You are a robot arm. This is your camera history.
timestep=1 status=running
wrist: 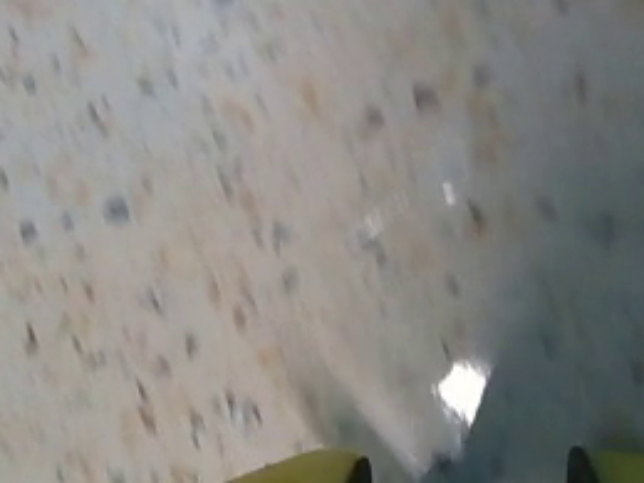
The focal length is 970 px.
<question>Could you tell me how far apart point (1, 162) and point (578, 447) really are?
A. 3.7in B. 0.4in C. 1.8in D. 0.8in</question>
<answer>A.</answer>
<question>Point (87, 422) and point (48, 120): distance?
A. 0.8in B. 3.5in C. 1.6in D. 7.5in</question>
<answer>C.</answer>
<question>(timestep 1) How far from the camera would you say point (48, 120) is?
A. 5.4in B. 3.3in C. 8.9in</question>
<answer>A.</answer>
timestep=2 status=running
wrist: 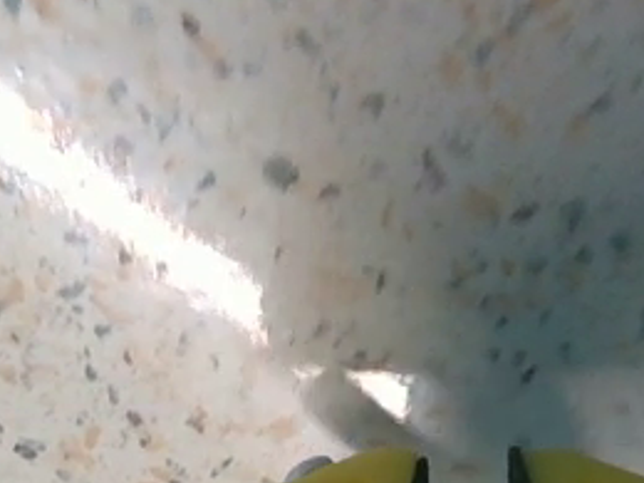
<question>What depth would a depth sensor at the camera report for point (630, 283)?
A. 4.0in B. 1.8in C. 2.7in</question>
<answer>A.</answer>
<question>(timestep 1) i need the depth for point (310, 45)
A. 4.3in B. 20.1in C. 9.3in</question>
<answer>A.</answer>
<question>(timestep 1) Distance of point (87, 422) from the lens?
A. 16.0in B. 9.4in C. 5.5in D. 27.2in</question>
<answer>C.</answer>
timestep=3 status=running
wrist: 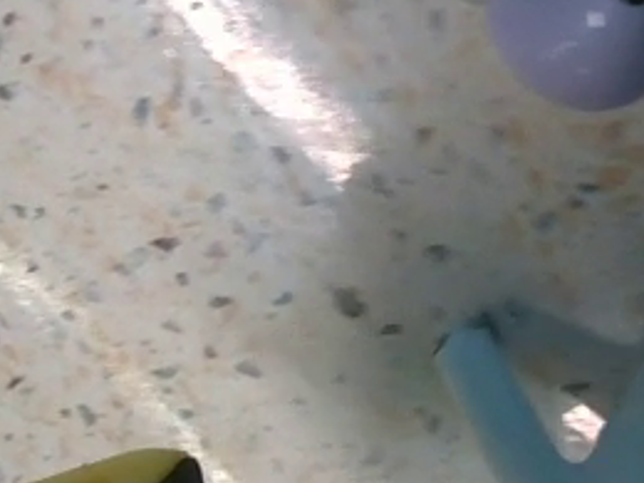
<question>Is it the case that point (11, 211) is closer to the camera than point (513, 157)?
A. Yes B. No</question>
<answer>B.</answer>
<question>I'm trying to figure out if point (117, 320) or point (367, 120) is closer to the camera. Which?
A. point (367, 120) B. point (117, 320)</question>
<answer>A.</answer>
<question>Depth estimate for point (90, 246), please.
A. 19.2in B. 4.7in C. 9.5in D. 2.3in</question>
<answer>B.</answer>
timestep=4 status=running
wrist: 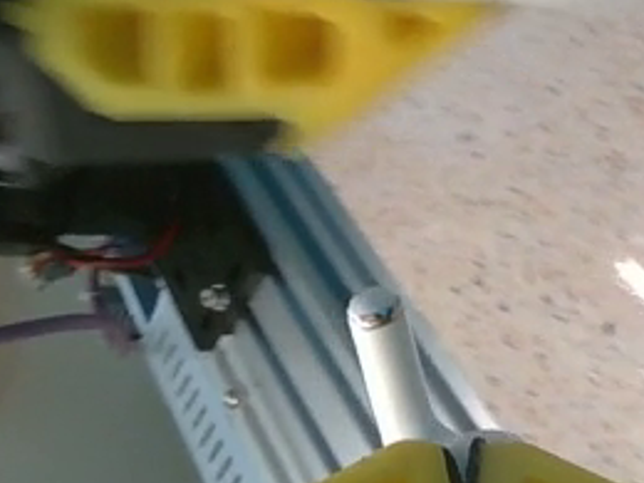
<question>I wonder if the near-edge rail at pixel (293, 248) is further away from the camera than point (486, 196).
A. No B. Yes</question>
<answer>B.</answer>
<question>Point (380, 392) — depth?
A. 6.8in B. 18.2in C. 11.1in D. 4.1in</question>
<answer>D.</answer>
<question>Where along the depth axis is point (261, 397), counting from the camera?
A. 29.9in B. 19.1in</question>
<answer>B.</answer>
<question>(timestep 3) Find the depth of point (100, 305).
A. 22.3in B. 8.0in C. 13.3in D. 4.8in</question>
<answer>D.</answer>
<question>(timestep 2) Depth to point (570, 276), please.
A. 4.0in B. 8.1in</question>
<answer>A.</answer>
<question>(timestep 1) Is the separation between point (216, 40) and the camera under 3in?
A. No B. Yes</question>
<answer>A.</answer>
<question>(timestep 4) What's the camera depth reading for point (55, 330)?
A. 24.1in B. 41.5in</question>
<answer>A.</answer>
